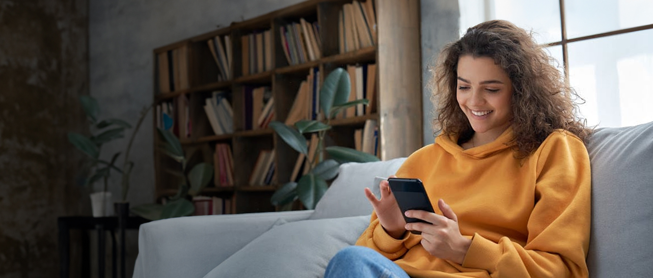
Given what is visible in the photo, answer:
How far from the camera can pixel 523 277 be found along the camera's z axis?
115 cm

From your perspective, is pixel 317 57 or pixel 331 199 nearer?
pixel 331 199

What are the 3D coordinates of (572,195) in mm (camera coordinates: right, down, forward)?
(496, 114, 1260)

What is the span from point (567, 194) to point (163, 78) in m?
3.41

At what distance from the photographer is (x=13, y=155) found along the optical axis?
177 inches

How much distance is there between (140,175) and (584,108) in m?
3.24

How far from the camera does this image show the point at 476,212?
1352mm

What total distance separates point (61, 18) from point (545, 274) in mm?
4762

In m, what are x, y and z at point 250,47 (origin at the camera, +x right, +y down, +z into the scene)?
(-0.45, -0.54, 3.66)

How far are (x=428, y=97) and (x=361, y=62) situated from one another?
1.31 ft

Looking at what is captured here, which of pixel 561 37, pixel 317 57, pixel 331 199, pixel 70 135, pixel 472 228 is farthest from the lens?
pixel 70 135

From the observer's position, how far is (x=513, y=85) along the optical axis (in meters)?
1.40

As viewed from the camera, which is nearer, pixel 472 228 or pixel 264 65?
pixel 472 228

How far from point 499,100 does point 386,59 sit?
1528 millimetres

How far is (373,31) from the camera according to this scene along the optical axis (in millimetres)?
2939

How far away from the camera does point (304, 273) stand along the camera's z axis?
1.50m

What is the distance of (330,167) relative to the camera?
2920 millimetres

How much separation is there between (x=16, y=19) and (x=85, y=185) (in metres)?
1.50

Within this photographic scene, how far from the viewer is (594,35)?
101 inches

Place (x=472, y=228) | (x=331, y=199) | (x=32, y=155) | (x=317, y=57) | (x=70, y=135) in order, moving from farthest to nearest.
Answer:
(x=32, y=155)
(x=70, y=135)
(x=317, y=57)
(x=331, y=199)
(x=472, y=228)

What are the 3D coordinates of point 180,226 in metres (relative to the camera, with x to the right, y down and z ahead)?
(-0.42, 0.25, 1.81)

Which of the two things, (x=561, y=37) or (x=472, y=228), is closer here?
(x=472, y=228)

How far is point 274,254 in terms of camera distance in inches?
60.4
